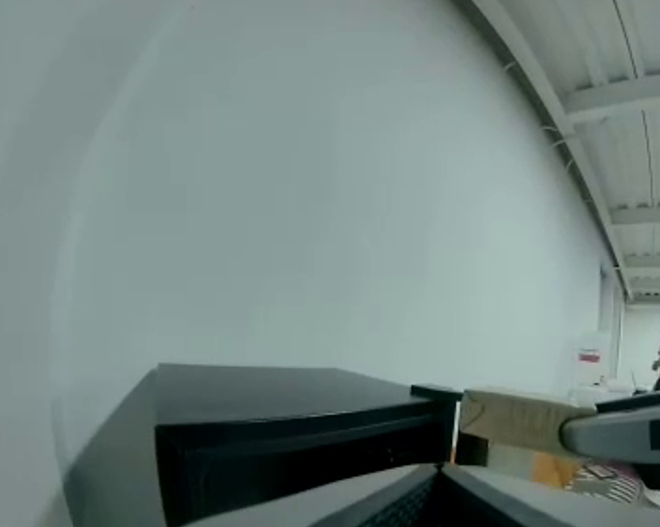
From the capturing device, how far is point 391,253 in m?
0.781

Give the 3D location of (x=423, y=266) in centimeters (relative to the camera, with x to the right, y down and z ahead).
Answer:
(28.0, 0.2, 84.0)

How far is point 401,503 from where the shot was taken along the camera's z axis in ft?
0.213

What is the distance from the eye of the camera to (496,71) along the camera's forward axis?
128.5 centimetres

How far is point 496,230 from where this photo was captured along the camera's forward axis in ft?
3.606

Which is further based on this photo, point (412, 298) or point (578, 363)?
point (578, 363)

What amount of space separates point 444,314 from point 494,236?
0.492 m

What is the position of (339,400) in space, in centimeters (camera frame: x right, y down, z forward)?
(0.4, 16.1, 31.6)

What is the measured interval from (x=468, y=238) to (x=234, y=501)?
3.377ft

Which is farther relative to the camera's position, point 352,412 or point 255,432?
point 352,412

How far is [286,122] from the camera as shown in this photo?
0.665 meters

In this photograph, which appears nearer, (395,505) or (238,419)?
(395,505)

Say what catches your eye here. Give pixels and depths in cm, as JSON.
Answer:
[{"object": "fridge", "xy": [294, 434], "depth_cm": 23.9}]

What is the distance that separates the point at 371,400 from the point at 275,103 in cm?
64.9

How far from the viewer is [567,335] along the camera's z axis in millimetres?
1577

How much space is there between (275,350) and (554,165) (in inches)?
87.97

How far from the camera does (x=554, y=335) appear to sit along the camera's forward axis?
142.8cm

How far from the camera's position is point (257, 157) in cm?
62.3
